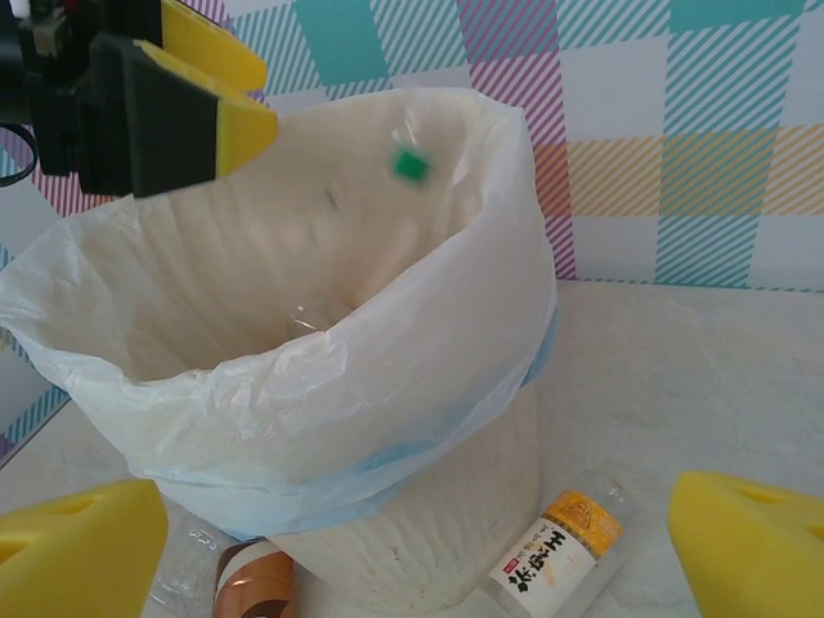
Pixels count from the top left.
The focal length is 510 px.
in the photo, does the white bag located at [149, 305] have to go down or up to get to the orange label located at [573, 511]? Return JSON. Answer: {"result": "down"}
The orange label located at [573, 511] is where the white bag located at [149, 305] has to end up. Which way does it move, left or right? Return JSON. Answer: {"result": "right"}
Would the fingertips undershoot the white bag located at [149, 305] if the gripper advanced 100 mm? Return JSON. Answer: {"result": true}
